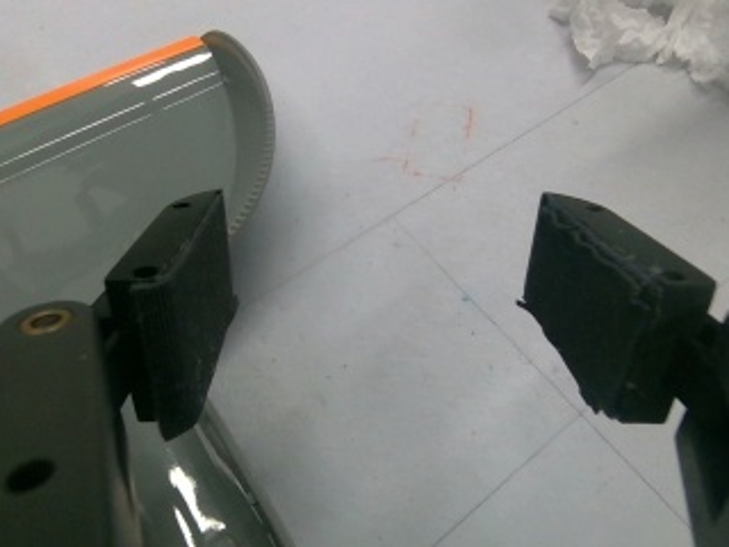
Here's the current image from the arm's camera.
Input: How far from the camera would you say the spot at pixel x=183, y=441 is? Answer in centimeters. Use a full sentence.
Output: The estimated depth of the spot at pixel x=183, y=441 from the camera is 14.5 centimeters.
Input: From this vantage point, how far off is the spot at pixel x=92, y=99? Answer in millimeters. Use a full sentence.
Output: The distance between the lens and the spot at pixel x=92, y=99 is 211 millimeters.
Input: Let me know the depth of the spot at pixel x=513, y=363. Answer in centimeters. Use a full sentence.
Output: Relative to the camera, the spot at pixel x=513, y=363 sits at a depth of 16.0 centimeters.
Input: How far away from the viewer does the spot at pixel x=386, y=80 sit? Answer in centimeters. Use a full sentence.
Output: Along the camera's viewing axis, the spot at pixel x=386, y=80 is 22.6 centimeters out.
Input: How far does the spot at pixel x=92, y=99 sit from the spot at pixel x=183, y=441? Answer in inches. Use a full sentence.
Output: In the real scene, the spot at pixel x=183, y=441 and the spot at pixel x=92, y=99 are separated by 6.1 inches, point to point.
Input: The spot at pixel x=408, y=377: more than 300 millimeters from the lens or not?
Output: No.
